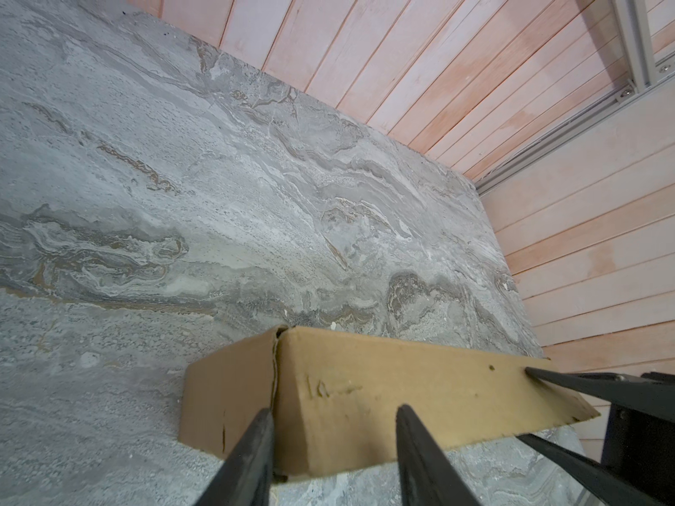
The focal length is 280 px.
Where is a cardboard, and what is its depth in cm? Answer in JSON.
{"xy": [335, 382], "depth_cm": 10.1}
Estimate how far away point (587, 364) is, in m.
0.674
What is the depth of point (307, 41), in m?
0.420
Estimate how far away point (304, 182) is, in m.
0.394
